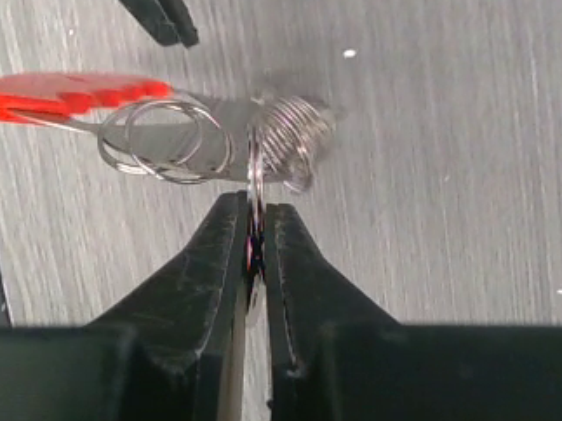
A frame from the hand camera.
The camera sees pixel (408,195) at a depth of 352 mm.
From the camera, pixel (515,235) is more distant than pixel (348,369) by 328 mm.
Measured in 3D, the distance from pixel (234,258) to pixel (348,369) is 73 mm.
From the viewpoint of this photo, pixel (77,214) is 343 mm away.
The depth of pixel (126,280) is 355 mm.
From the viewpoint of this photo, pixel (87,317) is 360 mm away.
